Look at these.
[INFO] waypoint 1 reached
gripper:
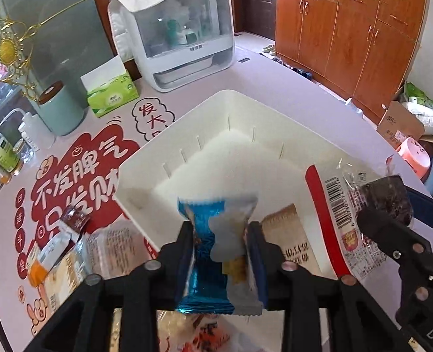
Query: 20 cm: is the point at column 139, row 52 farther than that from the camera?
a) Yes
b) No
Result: a
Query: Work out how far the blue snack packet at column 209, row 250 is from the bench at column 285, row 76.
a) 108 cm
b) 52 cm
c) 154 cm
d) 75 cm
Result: b
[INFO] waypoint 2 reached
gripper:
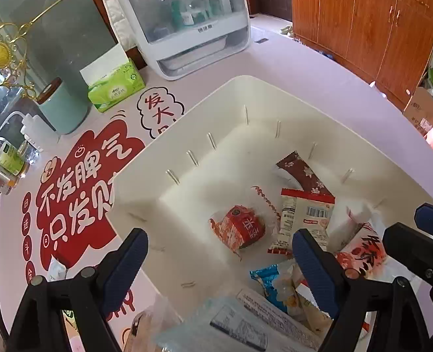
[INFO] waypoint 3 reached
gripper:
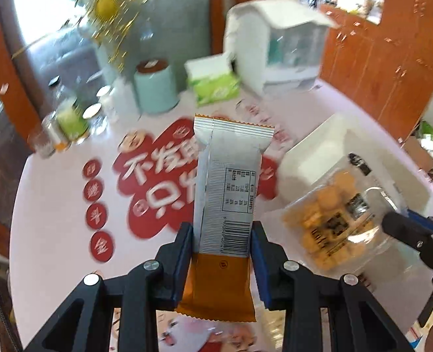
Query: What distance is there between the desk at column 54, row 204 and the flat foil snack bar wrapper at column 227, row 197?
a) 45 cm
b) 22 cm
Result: a
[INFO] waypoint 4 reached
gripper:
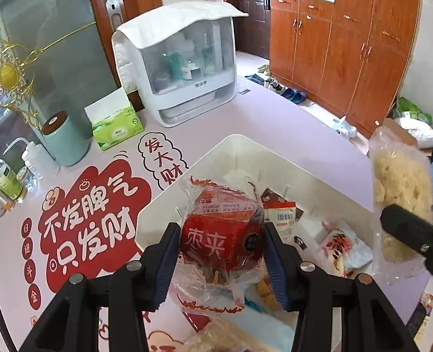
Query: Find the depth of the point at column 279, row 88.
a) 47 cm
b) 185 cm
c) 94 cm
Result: b
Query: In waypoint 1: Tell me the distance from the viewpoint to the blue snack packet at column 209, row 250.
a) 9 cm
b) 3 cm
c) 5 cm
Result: a
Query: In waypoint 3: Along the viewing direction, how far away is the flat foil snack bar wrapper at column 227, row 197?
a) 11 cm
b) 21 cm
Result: a
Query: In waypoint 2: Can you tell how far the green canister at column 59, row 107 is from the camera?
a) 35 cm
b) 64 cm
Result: a
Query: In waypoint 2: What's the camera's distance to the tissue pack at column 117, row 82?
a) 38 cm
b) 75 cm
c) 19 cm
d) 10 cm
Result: a
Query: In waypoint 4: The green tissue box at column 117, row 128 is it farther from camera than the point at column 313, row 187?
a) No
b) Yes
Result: b
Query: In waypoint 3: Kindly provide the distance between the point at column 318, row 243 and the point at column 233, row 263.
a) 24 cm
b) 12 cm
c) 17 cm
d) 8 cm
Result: d
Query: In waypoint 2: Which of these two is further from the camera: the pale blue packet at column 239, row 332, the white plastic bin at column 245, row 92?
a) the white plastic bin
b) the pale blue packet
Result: a
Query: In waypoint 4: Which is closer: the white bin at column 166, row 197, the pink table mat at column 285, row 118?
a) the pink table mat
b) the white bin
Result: b
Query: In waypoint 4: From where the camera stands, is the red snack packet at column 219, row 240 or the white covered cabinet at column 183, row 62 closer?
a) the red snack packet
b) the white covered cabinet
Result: a
